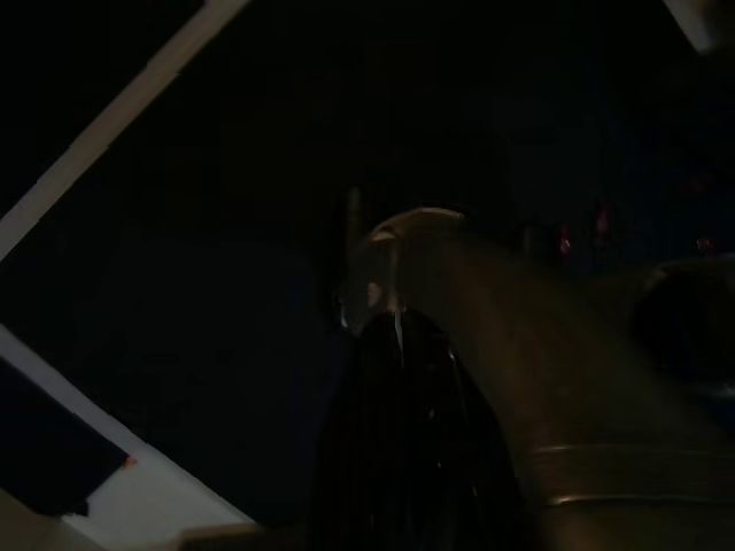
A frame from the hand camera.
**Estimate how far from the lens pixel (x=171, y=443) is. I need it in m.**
Close to 0.595 m.

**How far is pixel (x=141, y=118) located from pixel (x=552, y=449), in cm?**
About 55.8 cm, straight-line.

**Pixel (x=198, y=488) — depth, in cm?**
The camera is 61.4 cm from pixel (x=198, y=488).

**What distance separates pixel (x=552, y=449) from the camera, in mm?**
That's 83 mm.

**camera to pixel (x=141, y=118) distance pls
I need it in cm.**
51.6 cm.

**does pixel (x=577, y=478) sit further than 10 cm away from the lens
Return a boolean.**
false

